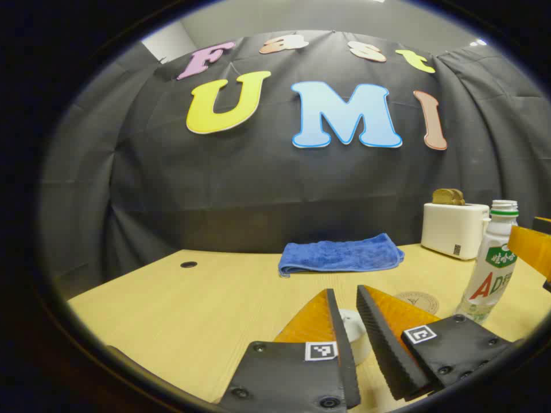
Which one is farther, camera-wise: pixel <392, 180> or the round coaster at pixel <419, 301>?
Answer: pixel <392, 180>
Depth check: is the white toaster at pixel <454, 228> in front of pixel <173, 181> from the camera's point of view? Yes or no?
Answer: yes
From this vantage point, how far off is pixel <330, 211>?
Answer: about 0.572 metres
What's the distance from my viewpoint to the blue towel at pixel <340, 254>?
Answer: about 0.488 metres
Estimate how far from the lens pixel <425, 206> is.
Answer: about 0.456 metres
